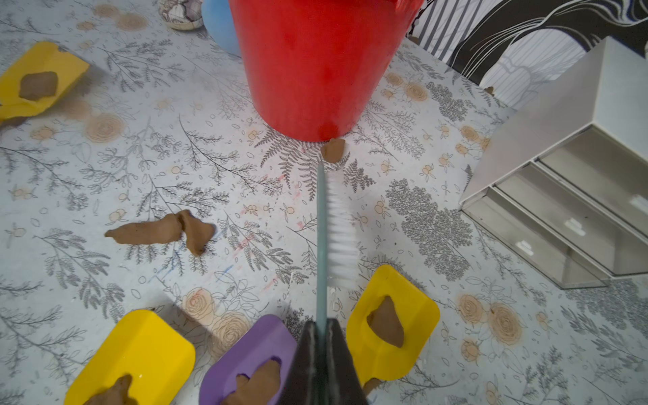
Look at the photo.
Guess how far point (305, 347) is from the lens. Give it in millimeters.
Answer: 77 mm
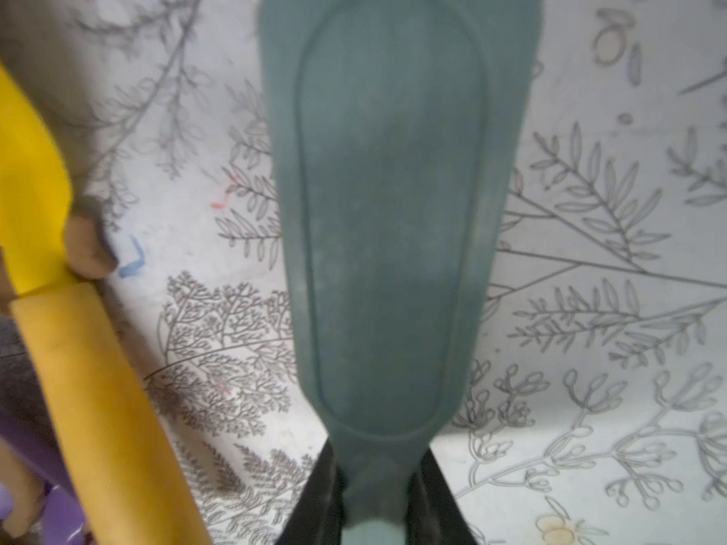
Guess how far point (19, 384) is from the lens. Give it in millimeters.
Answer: 121 mm
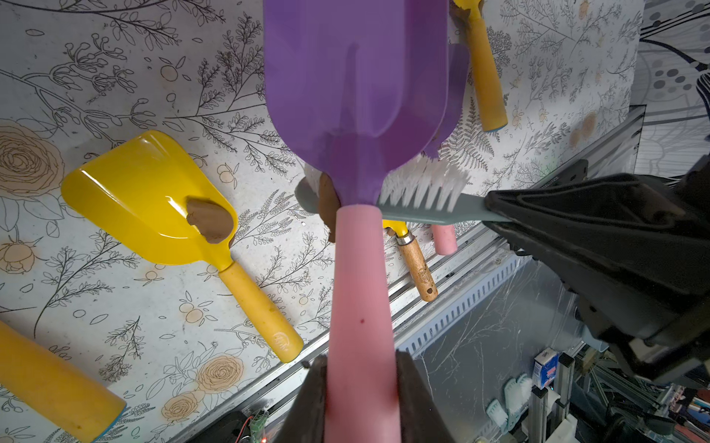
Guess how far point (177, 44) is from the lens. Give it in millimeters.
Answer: 163 mm
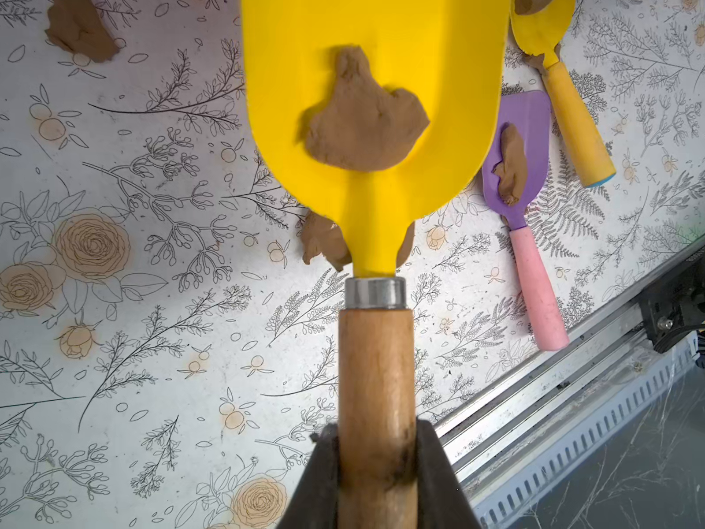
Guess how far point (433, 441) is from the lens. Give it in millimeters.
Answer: 81 mm
